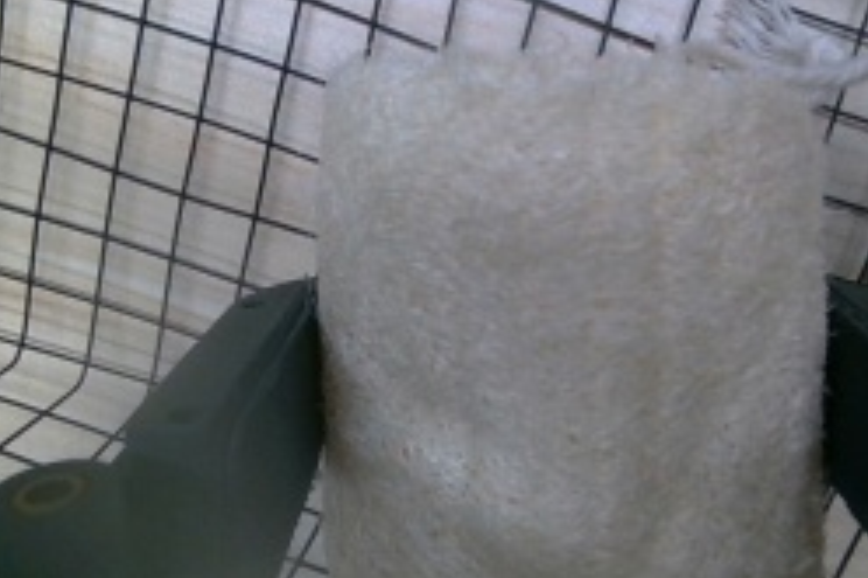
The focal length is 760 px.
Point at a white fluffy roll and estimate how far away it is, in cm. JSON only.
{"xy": [572, 310], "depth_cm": 7.3}
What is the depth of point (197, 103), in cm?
13.3
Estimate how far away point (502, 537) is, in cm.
7.7
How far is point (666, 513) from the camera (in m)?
0.078
